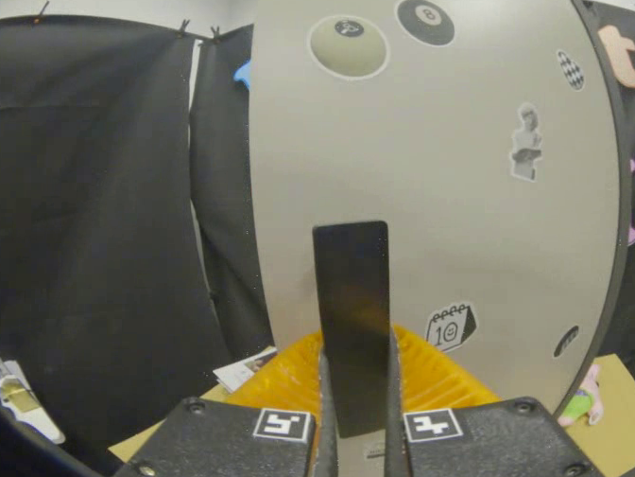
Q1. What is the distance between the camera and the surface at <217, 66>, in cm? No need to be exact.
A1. 97 cm, roughly.

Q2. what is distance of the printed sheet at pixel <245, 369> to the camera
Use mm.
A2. Looks like 709 mm.

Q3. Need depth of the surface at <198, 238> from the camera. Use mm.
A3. It's about 1064 mm away.

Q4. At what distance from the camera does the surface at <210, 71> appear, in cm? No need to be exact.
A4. 98 cm from the camera.

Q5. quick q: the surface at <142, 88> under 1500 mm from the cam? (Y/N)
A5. Y.

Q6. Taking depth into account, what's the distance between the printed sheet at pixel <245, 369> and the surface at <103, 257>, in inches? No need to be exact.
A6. Estimated: 23 in.

